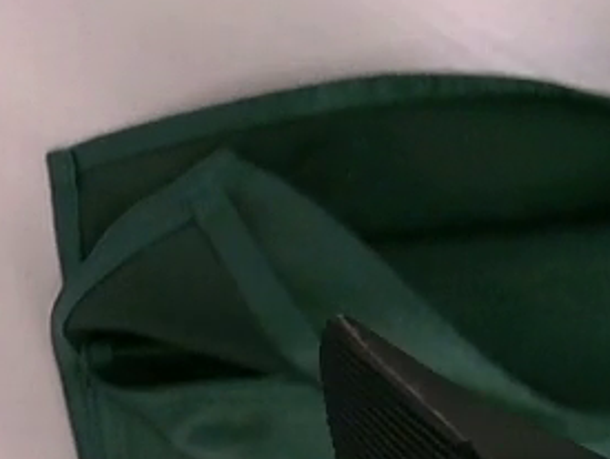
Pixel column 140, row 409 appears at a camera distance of 21.9 cm.
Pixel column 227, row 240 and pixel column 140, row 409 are 5.2 cm apart.
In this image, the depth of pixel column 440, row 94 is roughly 22.3 cm.
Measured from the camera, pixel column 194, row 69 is 22.6 cm away.
